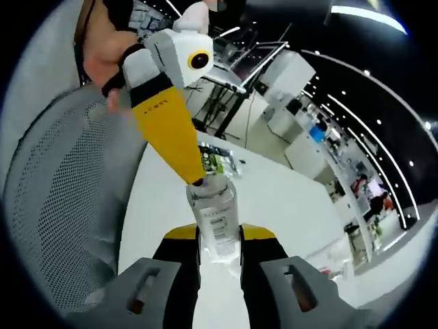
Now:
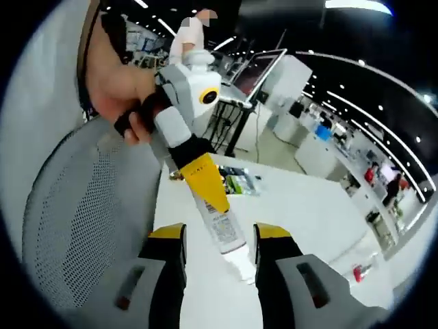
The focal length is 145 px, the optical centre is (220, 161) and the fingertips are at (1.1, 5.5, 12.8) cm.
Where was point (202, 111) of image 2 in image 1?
[192, 79]
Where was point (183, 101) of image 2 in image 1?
[169, 63]
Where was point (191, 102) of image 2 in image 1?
[178, 65]
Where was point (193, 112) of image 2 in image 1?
[181, 78]
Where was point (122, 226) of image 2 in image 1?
[101, 193]
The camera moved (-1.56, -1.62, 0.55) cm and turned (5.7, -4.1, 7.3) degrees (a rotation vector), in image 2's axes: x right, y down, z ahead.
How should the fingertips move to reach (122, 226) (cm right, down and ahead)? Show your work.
Same point in image 1: (101, 193)
Lens distortion: too large to triangulate
Depth ≈ 19.8 cm
Right of the camera ≈ -17.5 cm
Down from the camera ≈ 11.7 cm
Offset = (right, down, depth) - fingertips = (-17.5, 11.7, 19.8) - (1.1, 5.5, 12.8) = (-18.6, 6.2, 7.0) cm
Is that point where the fingertips would close? no
